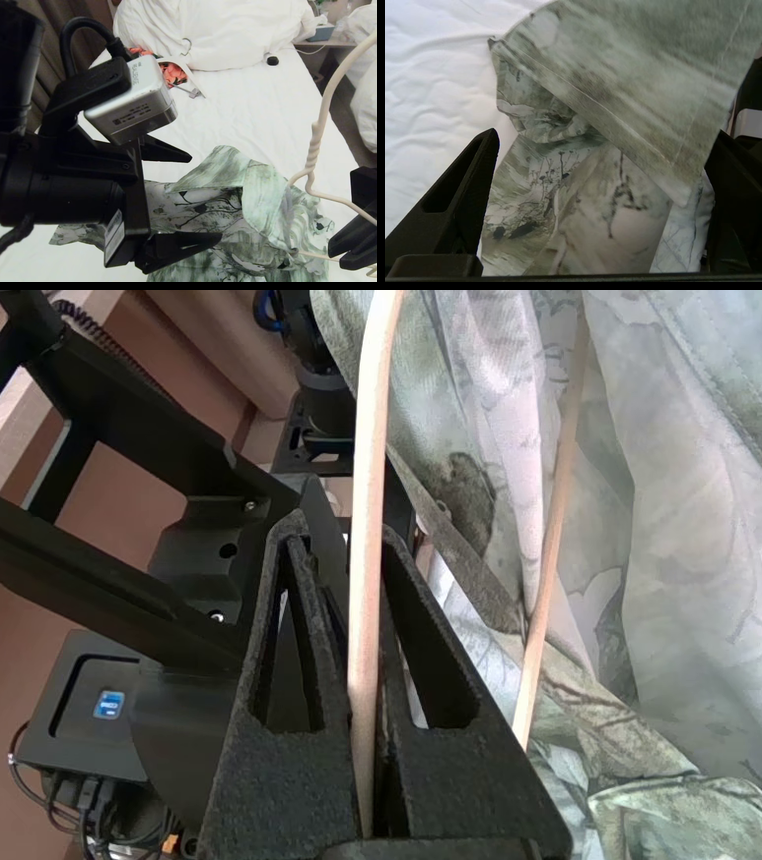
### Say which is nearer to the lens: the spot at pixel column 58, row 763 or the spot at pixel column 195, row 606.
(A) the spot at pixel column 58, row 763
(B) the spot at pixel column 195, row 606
(B)

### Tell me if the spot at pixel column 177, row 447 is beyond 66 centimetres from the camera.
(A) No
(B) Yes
(A)

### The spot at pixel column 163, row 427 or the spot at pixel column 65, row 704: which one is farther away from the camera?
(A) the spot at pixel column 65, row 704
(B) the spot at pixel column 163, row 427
(A)

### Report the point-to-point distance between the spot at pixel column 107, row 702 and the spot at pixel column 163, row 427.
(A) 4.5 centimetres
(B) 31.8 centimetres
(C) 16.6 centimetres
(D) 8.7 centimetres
(B)

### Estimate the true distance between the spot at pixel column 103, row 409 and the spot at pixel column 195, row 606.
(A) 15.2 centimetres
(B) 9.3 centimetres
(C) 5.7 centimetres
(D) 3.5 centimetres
(B)

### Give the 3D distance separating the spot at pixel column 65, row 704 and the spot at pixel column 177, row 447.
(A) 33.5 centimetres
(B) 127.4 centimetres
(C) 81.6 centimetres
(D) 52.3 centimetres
(A)

